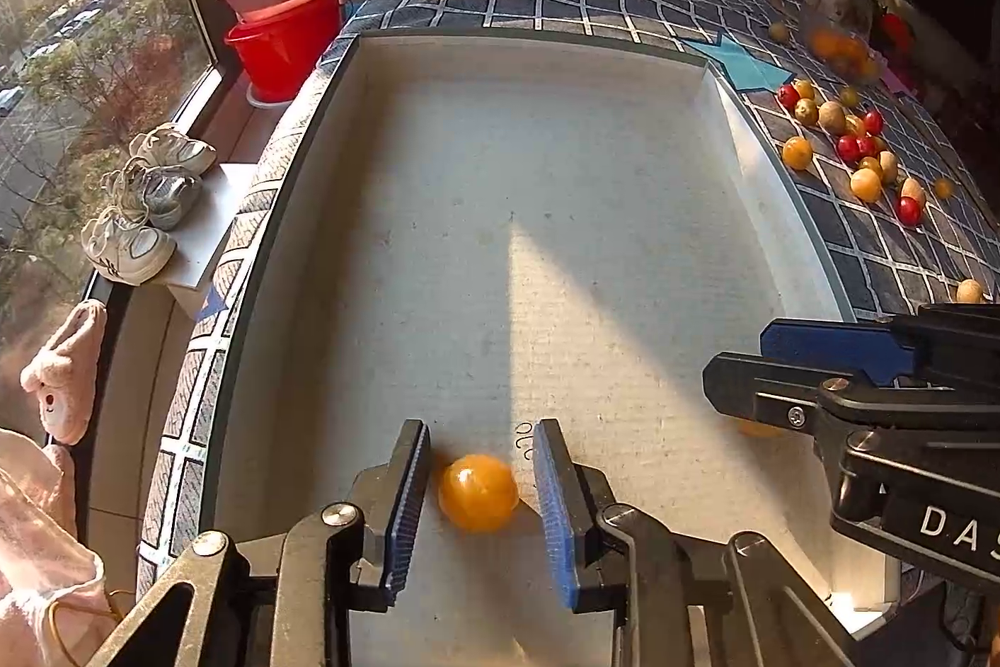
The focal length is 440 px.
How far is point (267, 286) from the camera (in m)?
0.13
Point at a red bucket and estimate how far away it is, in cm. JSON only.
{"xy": [282, 42], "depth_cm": 84.4}
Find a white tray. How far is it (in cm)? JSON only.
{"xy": [746, 134], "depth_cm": 18.1}
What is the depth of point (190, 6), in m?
0.80
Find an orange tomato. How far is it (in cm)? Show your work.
Position in the image: (478, 492)
Opposite edges: (437, 493), (519, 493)
Size in the image = 519 - 437 = 82 px
Actual size ≈ 2.2 cm
Depth = focal length · actual size / size in the image = 440 · 2.2 / 82 = 11.8 cm
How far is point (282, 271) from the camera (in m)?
0.14
